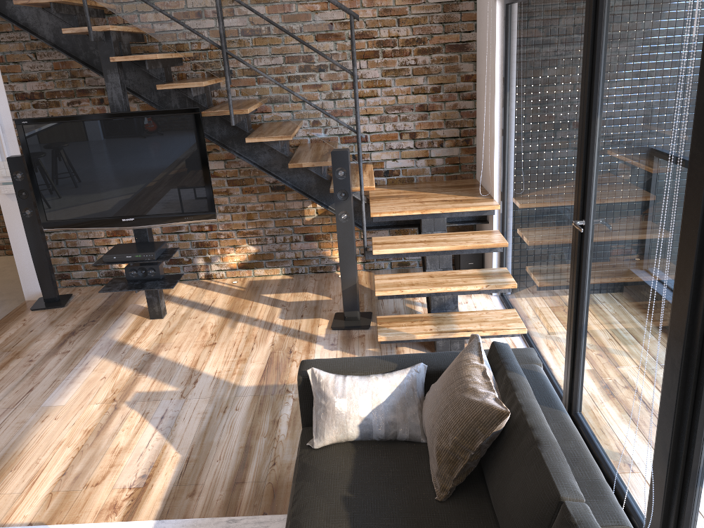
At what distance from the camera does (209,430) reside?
3209 millimetres

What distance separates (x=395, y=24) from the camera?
15.4ft

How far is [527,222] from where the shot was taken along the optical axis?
12.4 feet

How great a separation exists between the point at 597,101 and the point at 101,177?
122 inches

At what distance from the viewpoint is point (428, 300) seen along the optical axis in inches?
168

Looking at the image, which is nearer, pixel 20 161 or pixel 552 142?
pixel 552 142

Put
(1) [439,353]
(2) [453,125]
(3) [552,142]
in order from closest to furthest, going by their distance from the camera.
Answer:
(1) [439,353], (3) [552,142], (2) [453,125]

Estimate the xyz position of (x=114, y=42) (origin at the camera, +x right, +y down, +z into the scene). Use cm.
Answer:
(-153, -143, 403)

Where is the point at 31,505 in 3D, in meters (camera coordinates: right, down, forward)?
(-1.42, 1.07, 2.74)

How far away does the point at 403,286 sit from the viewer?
393cm

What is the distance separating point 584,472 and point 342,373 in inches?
39.6

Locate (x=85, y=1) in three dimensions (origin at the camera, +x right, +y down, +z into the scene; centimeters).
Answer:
(-159, -157, 373)

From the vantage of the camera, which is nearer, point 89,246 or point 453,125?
point 453,125

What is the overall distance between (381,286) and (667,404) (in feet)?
7.06

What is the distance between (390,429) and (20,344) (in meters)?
3.20

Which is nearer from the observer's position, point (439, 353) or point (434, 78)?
point (439, 353)

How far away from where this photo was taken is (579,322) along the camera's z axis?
2.93 metres

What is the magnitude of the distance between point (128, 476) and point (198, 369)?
39.9 inches

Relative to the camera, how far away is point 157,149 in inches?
160

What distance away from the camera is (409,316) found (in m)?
3.95

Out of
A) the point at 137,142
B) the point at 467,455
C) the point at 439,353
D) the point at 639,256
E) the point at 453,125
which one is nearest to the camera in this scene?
the point at 467,455

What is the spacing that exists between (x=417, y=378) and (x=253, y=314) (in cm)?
239

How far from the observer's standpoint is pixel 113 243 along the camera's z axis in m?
5.29
